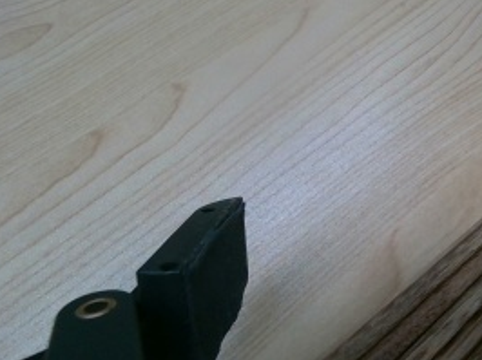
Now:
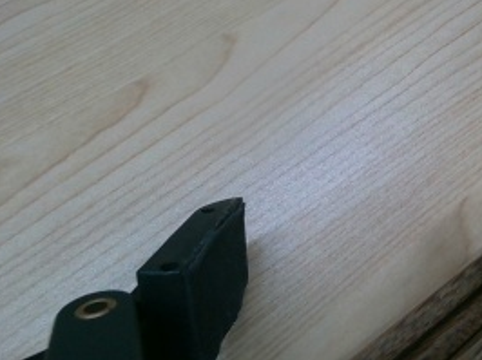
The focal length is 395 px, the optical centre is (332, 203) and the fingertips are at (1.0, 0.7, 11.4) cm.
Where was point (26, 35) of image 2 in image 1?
out of view
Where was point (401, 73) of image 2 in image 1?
[339, 114]
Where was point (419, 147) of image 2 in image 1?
[355, 183]
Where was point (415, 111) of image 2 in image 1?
[351, 149]
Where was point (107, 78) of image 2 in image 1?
[64, 130]
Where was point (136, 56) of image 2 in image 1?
[91, 108]
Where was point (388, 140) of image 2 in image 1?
[326, 177]
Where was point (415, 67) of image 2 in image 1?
[352, 108]
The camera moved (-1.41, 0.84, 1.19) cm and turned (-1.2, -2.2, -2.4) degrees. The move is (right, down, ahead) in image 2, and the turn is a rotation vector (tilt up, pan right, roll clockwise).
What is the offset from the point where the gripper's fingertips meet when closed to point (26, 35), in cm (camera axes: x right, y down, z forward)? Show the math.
Match in image 1: out of view, so can't triangulate
Depth ≈ 13.2 cm
Right of the camera = (x - centre x) × depth / focal length = (26 - 332) × 13.2 / 395 = -10.2 cm
Down from the camera = (y - centre y) × depth / focal length = (35 - 203) × 13.2 / 395 = -5.6 cm
From the fingertips = (right, down, depth) - fingertips = (-10.2, -5.6, 13.2) - (1.0, 0.7, 11.4) = (-11.2, -6.3, 1.8) cm
If I closed now, would that point be between the fingertips? no
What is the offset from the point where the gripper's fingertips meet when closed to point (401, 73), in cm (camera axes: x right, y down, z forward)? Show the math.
Match in image 1: (339, 114)
Lens distortion: small
With the camera's turn undone = (339, 114) rotated by (1.2, 2.2, 2.4) degrees = (358, 106)
Shift in x = 358 - 401 = -43 px
Pixels from centre = 358 - 332 = 26 px
Depth = (focal length × move right - pixels from centre × move ahead) / shift = (395 × (-1.41) - 26 × 1.19) / (-43) = (-556.95 - 30.94) / (-43) = -587.89 / (-43) = 13.7 cm
Right of the camera = (x - centre x) × depth / focal length = (401 - 332) × 13.7 / 395 = 2.4 cm
Down from the camera = (y - centre y) × depth / focal length = (73 - 203) × 13.7 / 395 = -4.5 cm
From the fingertips = (right, down, depth) - fingertips = (2.4, -4.5, 13.7) - (1.0, 0.7, 11.4) = (1.4, -5.2, 2.3) cm
If I closed now, would that point be between the fingertips? no
